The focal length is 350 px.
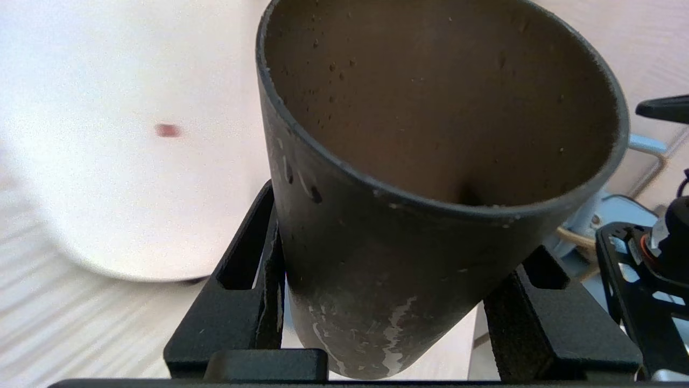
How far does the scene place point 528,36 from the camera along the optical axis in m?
0.094

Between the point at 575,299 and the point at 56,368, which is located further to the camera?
the point at 56,368

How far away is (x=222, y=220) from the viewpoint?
0.805 feet

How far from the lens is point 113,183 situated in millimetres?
211

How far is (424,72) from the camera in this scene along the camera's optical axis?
0.388ft

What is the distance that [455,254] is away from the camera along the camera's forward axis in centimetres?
6.2

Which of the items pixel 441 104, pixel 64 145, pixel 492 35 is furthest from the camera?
pixel 64 145

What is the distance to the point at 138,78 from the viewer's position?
17.1 cm

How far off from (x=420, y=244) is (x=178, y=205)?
0.672 feet

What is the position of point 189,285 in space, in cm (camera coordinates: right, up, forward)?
(-12.5, -6.9, 27.6)

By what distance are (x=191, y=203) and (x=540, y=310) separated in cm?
20.7

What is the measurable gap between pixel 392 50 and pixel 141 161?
0.161 m

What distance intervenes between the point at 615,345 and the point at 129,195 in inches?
9.54

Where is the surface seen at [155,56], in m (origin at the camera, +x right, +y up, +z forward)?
(-0.092, 0.068, 0.167)

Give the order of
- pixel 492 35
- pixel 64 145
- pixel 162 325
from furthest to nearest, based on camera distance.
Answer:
pixel 162 325 > pixel 64 145 > pixel 492 35

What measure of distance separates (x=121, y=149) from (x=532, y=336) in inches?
8.39

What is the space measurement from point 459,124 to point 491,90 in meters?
0.017

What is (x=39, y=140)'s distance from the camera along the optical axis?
205mm

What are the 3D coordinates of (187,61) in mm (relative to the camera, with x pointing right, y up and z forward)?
(-79, 69, 173)

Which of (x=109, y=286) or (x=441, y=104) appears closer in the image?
(x=441, y=104)

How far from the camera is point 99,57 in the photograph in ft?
0.536

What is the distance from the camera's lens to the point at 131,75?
6.68 inches

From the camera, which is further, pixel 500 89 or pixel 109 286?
pixel 109 286
